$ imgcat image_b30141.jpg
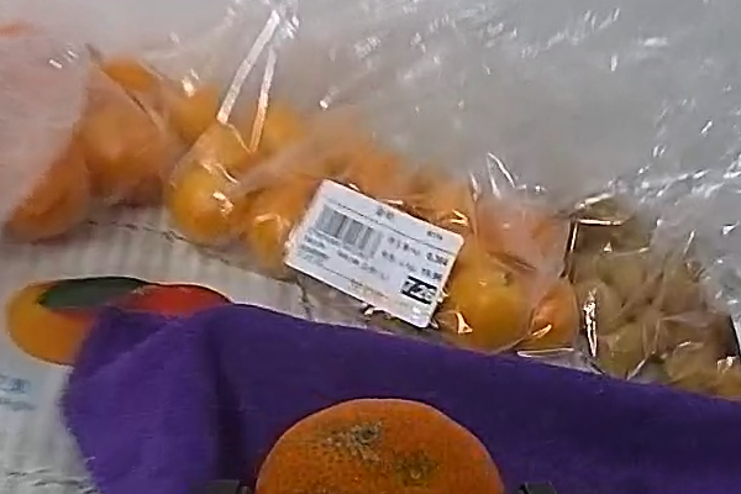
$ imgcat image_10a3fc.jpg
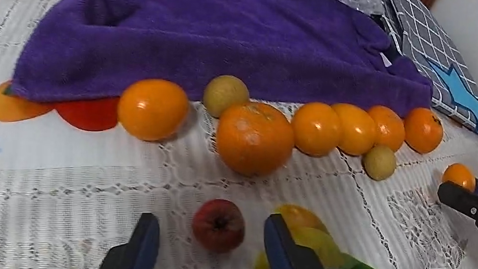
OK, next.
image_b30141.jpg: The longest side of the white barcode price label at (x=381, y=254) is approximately fifty-nine millimetres.
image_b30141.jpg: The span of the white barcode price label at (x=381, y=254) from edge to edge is thirty-eight millimetres.
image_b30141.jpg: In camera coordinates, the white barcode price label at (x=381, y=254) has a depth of two hundred eighty millimetres.
